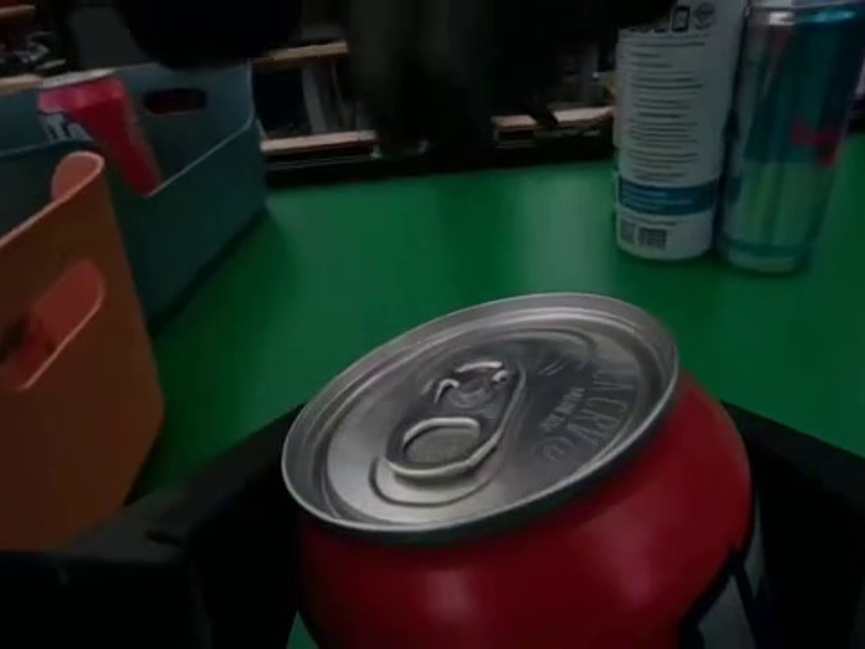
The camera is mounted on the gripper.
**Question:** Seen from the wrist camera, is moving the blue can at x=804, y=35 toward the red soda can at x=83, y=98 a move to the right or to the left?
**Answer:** left

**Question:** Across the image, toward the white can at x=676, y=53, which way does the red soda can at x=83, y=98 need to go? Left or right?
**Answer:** right

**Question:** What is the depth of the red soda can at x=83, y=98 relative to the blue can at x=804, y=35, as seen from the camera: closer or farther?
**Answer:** farther

